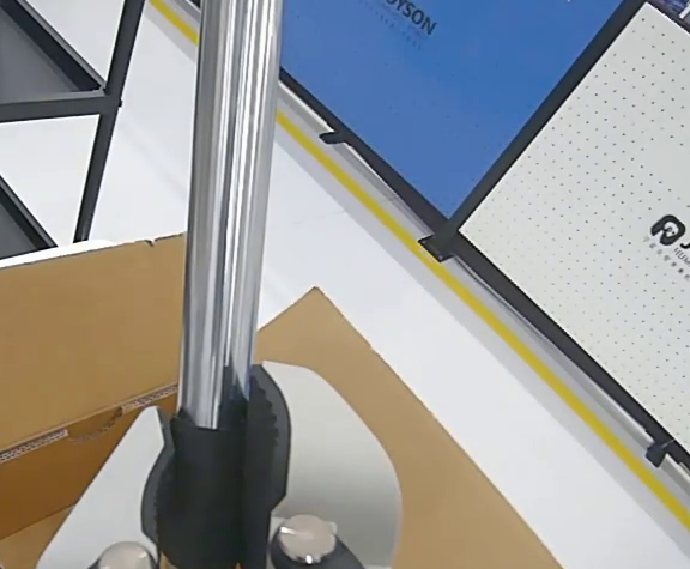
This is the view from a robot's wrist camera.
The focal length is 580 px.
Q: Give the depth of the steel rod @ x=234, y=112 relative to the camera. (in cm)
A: 11.2 centimeters.
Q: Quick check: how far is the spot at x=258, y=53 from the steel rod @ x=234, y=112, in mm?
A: 12 millimeters.
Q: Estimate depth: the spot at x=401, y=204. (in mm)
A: 2615 millimeters.
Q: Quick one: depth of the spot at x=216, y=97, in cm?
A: 11.2 centimeters.
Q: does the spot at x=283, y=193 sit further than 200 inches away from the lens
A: No.
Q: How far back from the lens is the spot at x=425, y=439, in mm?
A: 456 millimeters.
